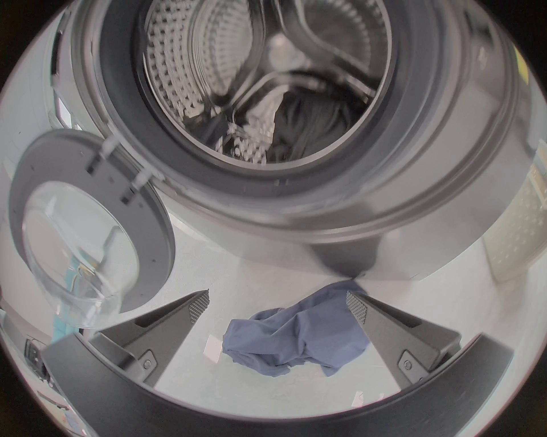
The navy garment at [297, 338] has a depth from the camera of 288 millimeters.
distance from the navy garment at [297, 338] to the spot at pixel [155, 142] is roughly 473 millimeters
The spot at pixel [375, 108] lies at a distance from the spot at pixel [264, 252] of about 344 millimeters.
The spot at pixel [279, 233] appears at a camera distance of 247 millimeters.
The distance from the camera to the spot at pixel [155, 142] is 167 millimeters.
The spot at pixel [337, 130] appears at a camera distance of 180 millimeters.
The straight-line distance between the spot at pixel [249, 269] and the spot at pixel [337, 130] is 486 millimeters.
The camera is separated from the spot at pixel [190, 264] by 641 millimeters.
